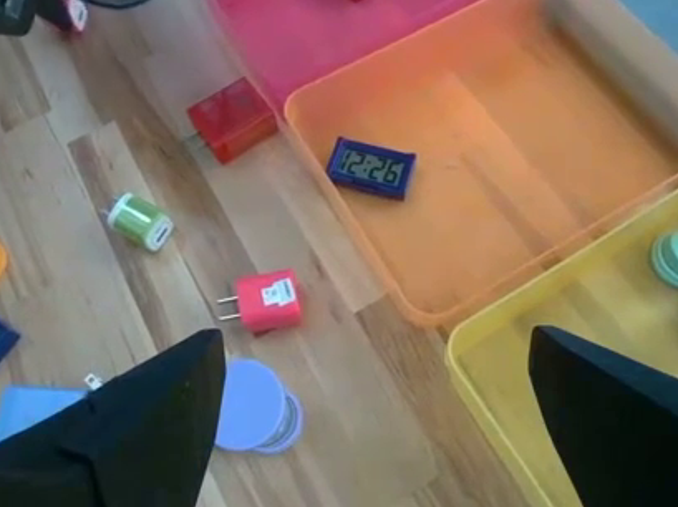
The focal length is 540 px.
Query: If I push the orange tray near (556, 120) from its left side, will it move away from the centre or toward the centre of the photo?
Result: away from the centre
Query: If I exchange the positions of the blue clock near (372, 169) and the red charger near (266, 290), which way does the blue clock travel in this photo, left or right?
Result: left
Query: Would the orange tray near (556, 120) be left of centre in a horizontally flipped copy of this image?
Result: yes
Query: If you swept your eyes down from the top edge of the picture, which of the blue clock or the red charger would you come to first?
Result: the blue clock
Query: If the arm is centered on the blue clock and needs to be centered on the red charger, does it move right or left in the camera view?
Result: left
